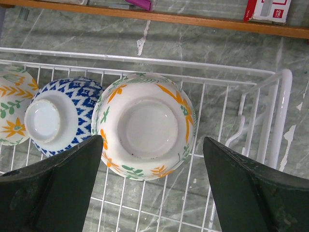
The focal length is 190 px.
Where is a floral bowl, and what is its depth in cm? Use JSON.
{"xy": [12, 111], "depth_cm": 24.3}
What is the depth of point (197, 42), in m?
0.26
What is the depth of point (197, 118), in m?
0.26
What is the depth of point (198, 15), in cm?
26.2
